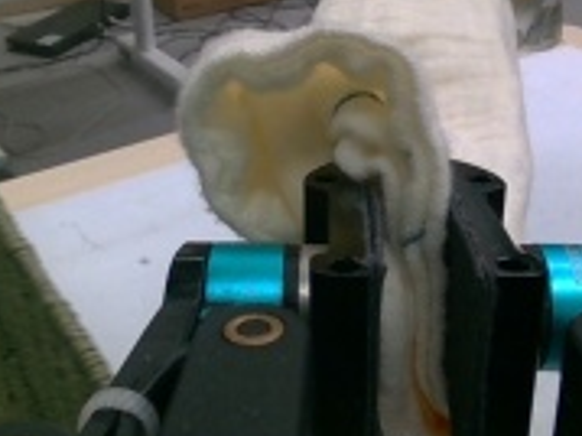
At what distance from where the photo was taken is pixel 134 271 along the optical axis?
0.43m

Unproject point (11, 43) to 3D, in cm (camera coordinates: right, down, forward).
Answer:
(-88.9, -55.7, 227.3)

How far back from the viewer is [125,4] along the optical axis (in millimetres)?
2498

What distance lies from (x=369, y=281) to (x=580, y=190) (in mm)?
474

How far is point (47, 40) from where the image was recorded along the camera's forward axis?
7.373 feet

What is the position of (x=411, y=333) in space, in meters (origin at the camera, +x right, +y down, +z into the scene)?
(0.016, 0.015, 0.093)

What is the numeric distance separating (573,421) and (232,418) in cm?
3.5

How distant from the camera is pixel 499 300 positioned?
0.246 feet

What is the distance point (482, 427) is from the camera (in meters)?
0.08

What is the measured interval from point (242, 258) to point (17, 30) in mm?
2479

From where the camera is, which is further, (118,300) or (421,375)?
(118,300)

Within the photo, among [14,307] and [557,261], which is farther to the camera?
[14,307]

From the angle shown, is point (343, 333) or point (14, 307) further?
point (14, 307)

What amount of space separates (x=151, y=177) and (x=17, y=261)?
0.25 m

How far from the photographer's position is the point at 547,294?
7.7 centimetres

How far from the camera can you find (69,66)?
2.20m

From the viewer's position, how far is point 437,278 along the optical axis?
0.300 feet

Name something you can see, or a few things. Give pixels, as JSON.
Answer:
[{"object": "cloth", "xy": [404, 122]}]
